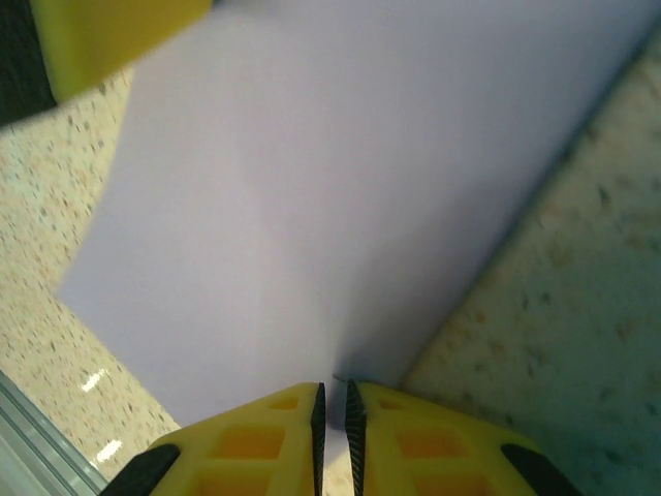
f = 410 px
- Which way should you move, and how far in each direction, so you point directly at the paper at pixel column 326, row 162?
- Roughly 0.2 cm to the left and 5.3 cm up.
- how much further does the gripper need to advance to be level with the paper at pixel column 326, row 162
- The paper at pixel column 326, row 162: 1.1 cm.
